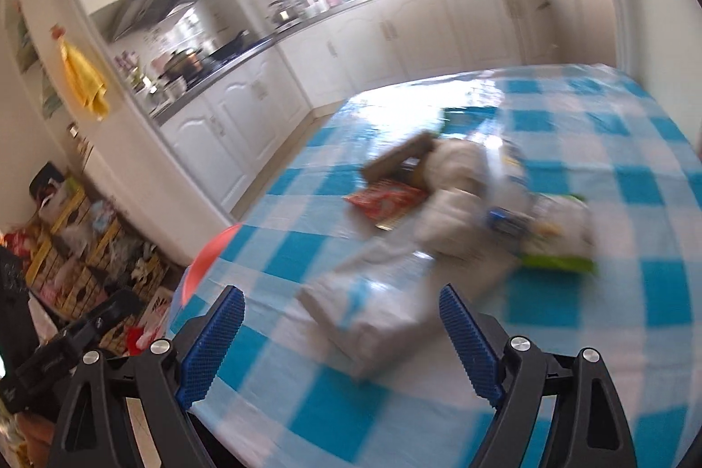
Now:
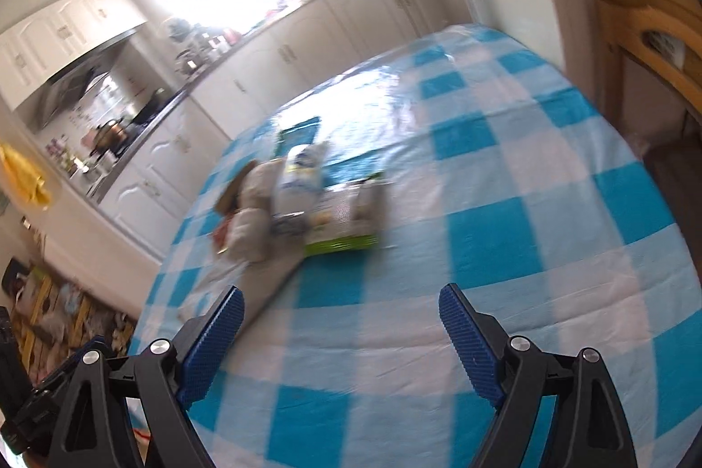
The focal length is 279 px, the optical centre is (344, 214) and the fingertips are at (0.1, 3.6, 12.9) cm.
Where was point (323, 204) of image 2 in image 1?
[546, 212]
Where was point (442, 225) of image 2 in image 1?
[637, 269]
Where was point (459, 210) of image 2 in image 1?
[648, 259]
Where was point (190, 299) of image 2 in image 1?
[328, 279]
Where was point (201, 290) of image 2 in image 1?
[350, 271]
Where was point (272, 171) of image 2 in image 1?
[479, 154]
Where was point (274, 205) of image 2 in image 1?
[493, 197]
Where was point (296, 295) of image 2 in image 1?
[505, 308]
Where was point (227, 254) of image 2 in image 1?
[421, 237]
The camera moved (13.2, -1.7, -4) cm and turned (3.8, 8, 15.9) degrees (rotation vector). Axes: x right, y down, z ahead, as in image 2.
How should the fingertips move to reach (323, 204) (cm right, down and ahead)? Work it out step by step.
In image 1: (546, 212)
Lens distortion: too large to triangulate
Estimated depth ≈ 22.0 cm
Right of the camera = (x − centre x) × depth / focal length = (323 − 344) × 22.0 / 279 = -1.7 cm
Down from the camera = (y − centre y) × depth / focal length = (204 − 214) × 22.0 / 279 = -0.8 cm
From the fingertips = (right, down, depth) − fingertips = (-1.7, -0.8, 22.0) − (0.1, 3.6, 12.9) = (-1.8, -4.4, 9.1) cm
If I closed now, would that point be between the fingertips? no
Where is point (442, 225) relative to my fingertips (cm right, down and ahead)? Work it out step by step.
In image 1: (637, 269)
Lens distortion: too large to triangulate
Estimated depth ≈ 17.8 cm
Right of the camera ≈ 6.5 cm
Down from the camera ≈ 0.7 cm
From the fingertips = (right, down, depth) − fingertips = (6.5, 0.7, 17.8) − (0.1, 3.6, 12.9) = (6.4, -2.9, 4.9) cm
If I closed now, would that point be between the fingertips? no
